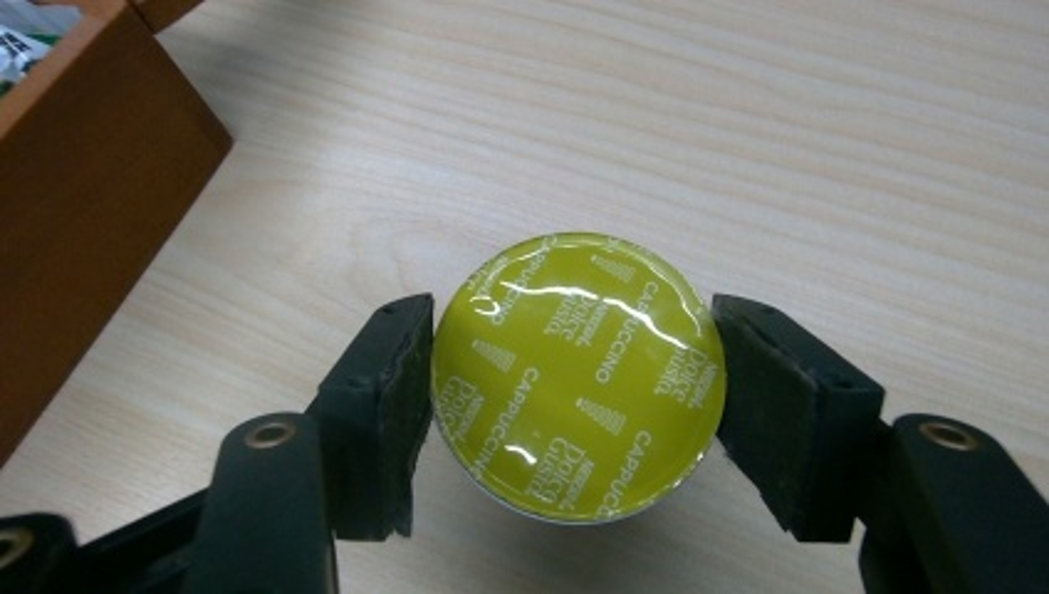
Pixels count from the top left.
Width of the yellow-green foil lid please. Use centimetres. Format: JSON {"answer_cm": 4.6}
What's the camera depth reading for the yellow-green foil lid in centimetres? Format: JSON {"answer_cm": 8.4}
